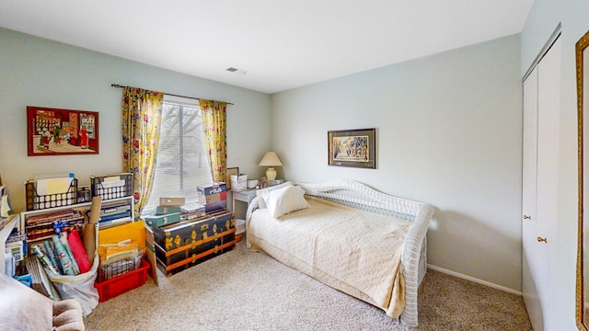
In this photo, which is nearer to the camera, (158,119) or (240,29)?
(240,29)

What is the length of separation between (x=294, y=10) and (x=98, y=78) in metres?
2.26

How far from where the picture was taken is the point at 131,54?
2.57m

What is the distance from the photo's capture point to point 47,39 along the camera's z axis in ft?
7.24

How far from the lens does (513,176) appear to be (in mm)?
2186

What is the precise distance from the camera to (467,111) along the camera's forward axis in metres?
2.40

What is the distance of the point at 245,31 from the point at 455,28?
1.86 m

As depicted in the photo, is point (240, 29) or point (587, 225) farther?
point (240, 29)

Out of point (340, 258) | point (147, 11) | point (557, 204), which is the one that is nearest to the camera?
point (557, 204)

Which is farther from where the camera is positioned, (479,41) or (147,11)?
(479,41)

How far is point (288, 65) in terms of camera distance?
2.93 meters

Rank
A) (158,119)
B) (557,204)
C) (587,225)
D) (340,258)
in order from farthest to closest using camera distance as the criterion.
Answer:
(158,119)
(340,258)
(557,204)
(587,225)

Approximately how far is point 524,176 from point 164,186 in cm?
401

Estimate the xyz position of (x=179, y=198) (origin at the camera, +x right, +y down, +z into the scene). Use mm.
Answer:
(-1503, 429, 3021)

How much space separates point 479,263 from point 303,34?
115 inches

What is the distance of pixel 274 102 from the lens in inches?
171

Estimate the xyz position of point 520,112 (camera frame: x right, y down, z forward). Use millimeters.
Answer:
(2092, -490, 2133)

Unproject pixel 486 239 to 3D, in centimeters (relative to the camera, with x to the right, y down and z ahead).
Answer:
(197, 76, 236)

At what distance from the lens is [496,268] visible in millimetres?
2311

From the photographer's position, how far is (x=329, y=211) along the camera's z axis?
10.5 ft

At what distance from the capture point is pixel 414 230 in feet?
6.74

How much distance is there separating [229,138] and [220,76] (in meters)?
0.95

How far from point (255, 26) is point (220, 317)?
2.52 metres
